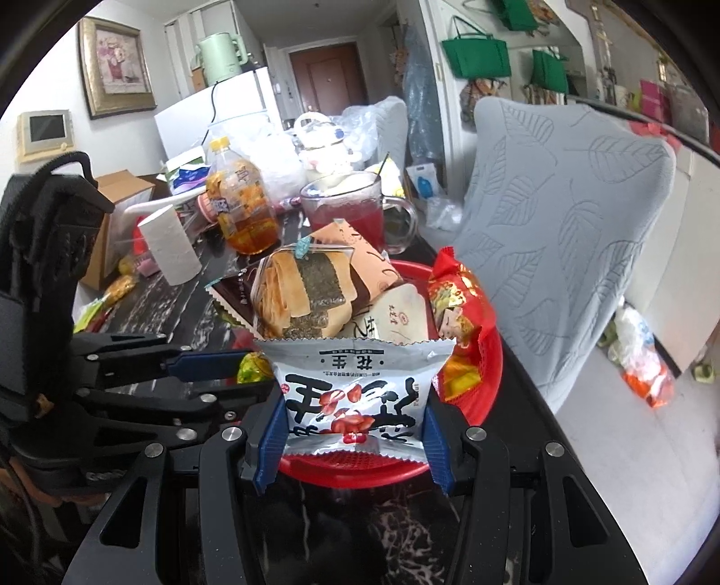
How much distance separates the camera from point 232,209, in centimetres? I'd estimate 36.4 cm.
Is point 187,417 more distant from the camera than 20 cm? Nope.
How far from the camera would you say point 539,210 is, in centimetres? Point 539,210 sits about 36.6 cm away.
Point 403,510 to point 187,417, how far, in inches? Approximately 5.2 in.
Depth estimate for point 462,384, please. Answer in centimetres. It's about 13.7 cm away.
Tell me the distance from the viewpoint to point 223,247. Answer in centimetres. I'd estimate 48.2 cm.
